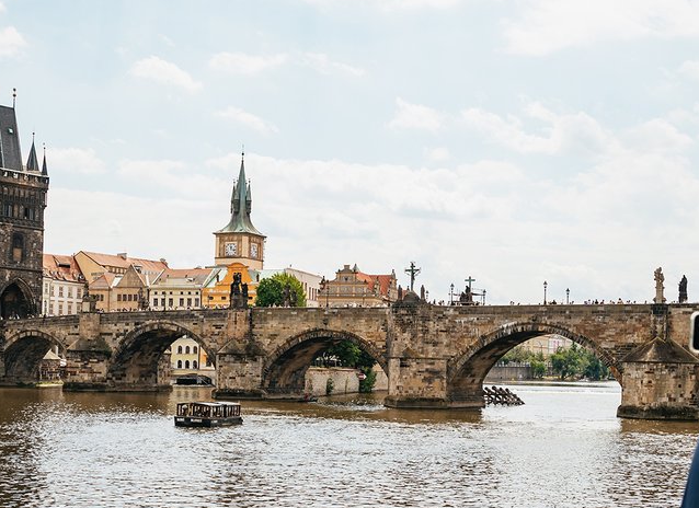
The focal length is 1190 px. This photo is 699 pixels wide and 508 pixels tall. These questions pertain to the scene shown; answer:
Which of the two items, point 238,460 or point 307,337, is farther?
point 307,337

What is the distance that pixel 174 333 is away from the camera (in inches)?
3112

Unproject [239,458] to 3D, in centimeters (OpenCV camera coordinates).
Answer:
(-300, 556, 3208)

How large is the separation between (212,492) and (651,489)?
10.0m

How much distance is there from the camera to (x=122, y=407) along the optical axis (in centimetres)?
6053

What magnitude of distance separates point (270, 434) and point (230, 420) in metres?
4.79

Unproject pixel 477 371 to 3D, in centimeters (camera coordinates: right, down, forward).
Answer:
(686, 638, 6449)

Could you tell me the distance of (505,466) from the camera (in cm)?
3193

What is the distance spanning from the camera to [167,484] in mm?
25380

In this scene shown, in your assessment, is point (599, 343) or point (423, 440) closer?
point (423, 440)

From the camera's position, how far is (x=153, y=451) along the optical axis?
3389 cm

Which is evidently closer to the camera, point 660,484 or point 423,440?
point 660,484

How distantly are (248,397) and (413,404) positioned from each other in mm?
12279

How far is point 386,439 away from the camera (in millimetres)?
40208

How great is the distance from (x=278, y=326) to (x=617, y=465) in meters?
39.2

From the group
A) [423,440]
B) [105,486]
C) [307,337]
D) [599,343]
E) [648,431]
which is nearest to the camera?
[105,486]

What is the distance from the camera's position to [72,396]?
2850 inches

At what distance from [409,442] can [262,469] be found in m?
10.7

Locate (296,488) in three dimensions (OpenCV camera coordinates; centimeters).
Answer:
(-113, 502, 2516)

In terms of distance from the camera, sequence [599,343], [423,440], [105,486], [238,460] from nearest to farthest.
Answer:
1. [105,486]
2. [238,460]
3. [423,440]
4. [599,343]

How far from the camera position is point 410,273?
2947 inches

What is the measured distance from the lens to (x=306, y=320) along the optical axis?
69.5m

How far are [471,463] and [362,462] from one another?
126 inches
